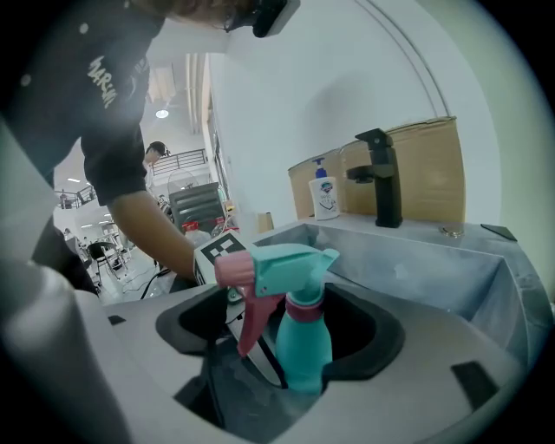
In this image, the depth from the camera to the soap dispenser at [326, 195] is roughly 341mm.
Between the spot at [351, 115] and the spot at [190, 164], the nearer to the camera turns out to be the spot at [351, 115].
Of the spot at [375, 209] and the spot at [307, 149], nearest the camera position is the spot at [375, 209].
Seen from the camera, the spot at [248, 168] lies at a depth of 1145mm.
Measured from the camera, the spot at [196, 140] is 4560mm away.
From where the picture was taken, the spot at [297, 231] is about 372mm away.
